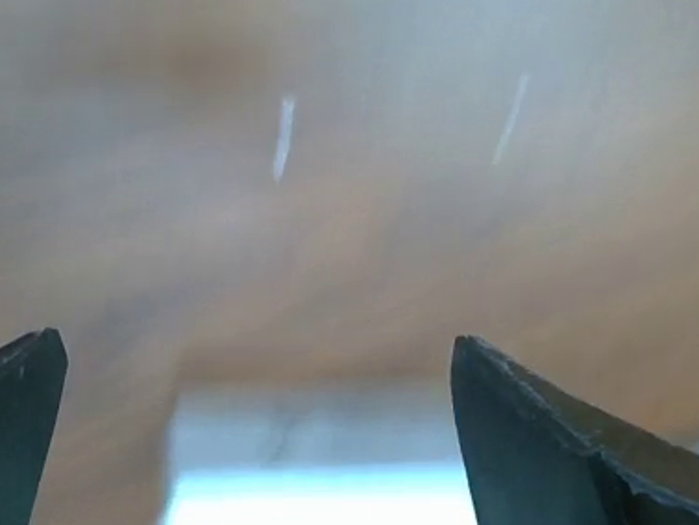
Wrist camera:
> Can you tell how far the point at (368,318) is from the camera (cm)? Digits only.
30.8
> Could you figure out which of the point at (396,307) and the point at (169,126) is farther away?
point at (396,307)
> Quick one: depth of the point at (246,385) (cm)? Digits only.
31.0
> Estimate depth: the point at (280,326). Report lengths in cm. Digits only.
30.2
